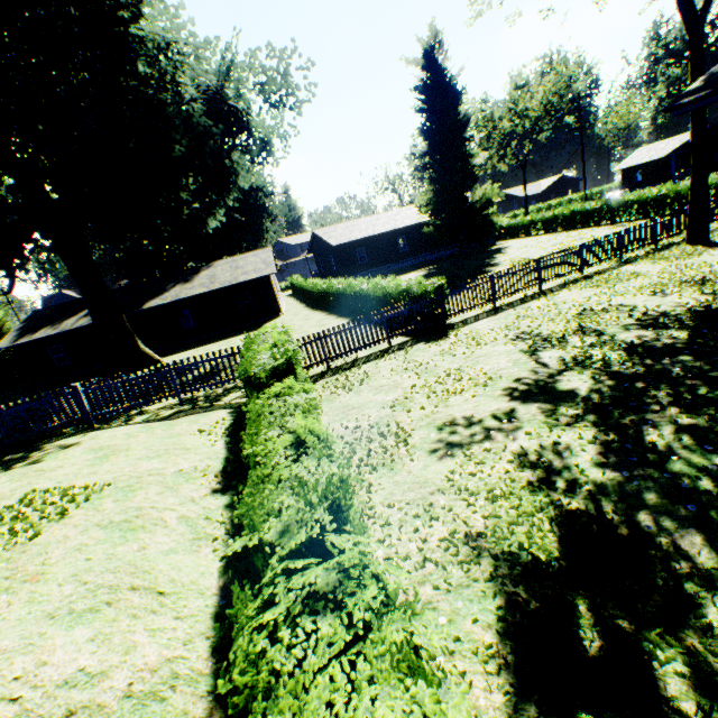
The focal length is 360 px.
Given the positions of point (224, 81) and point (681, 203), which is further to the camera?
point (681, 203)

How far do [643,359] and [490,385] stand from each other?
314cm

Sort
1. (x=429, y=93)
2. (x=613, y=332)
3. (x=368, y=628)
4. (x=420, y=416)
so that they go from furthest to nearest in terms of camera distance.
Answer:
(x=429, y=93) → (x=613, y=332) → (x=420, y=416) → (x=368, y=628)

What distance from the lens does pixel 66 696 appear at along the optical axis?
320cm

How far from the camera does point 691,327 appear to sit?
8570mm

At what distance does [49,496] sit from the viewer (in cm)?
621

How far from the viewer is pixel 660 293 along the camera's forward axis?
11430 mm

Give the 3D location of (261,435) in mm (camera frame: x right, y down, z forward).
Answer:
(-1372, 1086, 5074)

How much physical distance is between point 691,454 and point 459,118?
40.0m

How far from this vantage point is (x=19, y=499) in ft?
20.0

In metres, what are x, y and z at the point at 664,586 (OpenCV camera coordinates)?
(3.00, 2.23, 3.52)

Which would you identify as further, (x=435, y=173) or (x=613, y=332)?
(x=435, y=173)

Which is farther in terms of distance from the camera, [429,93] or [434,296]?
[429,93]

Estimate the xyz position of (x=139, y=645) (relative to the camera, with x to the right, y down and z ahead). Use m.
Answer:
(-2.25, 2.94, 3.68)

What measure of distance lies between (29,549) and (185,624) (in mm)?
2574

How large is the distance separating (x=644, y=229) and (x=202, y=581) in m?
22.3

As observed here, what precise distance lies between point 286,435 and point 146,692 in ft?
9.14

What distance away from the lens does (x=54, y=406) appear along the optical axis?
411 inches

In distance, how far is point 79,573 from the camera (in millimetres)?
4383

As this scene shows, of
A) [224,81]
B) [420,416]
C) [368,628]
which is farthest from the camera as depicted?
[224,81]

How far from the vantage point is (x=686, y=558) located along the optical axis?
3719 mm

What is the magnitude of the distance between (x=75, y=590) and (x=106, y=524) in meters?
1.25

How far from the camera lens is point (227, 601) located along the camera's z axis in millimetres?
4520
